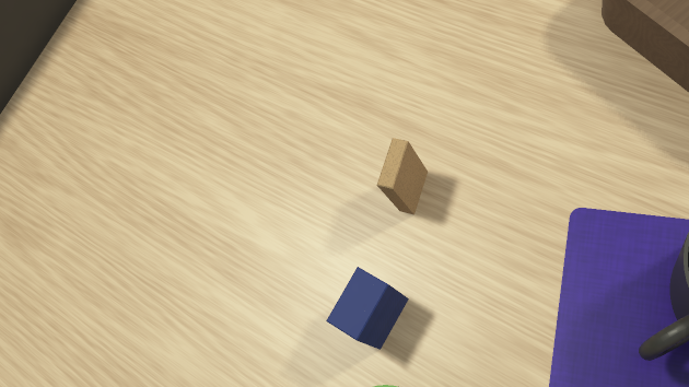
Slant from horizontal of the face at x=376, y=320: 90 degrees
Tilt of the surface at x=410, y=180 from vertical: 0 degrees
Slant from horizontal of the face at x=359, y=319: 1 degree
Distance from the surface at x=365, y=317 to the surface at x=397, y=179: 3.8 in
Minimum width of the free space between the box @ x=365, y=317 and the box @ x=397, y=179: 2.3 in
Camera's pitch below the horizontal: 64 degrees
